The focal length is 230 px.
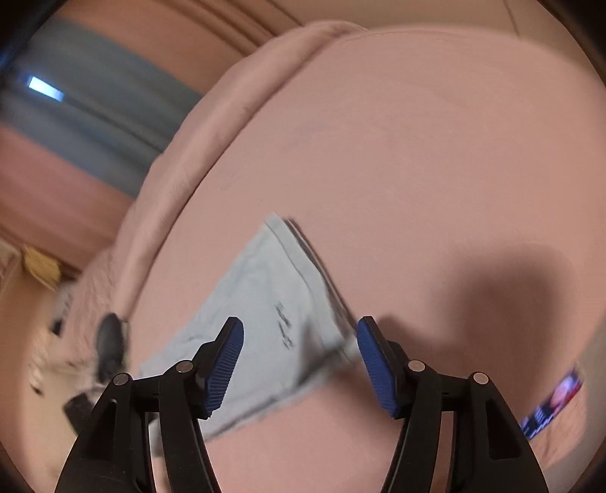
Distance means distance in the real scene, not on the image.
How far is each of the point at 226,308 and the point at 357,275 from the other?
6.01 inches

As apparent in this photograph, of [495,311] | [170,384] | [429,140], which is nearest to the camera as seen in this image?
[170,384]

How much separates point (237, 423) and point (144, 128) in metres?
1.402

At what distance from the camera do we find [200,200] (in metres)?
0.456

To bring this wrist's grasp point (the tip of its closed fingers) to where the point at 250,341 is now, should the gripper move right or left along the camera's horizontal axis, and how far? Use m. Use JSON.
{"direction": "left", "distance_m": 0.046}

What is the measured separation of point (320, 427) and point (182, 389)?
10.8 centimetres

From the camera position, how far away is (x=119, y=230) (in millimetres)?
1045

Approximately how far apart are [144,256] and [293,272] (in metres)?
0.586

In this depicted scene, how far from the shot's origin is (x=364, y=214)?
6.59 inches

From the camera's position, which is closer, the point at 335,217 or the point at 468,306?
the point at 468,306

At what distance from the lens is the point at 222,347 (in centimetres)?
9.1

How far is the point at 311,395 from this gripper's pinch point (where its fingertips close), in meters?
0.060

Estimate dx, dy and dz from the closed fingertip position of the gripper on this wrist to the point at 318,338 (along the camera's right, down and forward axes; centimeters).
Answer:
(1.1, 2.0, 2.7)

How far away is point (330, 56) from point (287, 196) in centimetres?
35.1

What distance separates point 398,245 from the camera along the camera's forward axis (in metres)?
0.142

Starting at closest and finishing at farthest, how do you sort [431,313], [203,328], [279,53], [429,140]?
[431,313]
[429,140]
[203,328]
[279,53]

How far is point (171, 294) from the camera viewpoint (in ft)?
1.270

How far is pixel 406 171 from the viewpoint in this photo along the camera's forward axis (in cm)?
15.1

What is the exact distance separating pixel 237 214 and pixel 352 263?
0.197 m

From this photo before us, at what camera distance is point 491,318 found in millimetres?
87

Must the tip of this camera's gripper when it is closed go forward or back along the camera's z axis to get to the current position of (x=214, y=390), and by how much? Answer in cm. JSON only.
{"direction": "back", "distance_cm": 5.5}

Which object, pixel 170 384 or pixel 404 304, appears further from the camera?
pixel 404 304

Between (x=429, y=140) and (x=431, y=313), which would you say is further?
(x=429, y=140)

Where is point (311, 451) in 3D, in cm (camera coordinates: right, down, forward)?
(0.8, 13.4, 12.0)

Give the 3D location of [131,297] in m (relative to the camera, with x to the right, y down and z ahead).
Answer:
(-0.551, 0.134, 0.618)

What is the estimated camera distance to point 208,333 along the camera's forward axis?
0.829 feet

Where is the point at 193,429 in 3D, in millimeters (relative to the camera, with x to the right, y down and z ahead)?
(-29, 47, 47)
